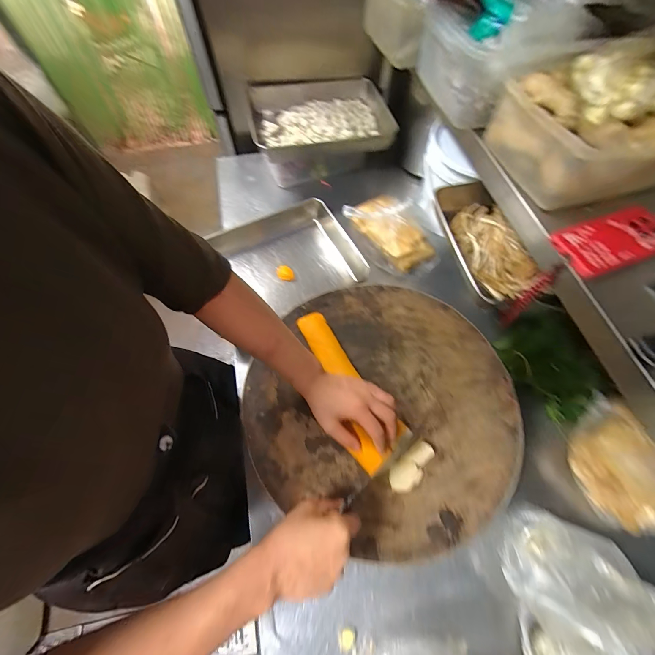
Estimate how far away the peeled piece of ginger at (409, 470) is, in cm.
48.4
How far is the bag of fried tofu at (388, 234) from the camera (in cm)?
72.6
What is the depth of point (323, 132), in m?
0.797
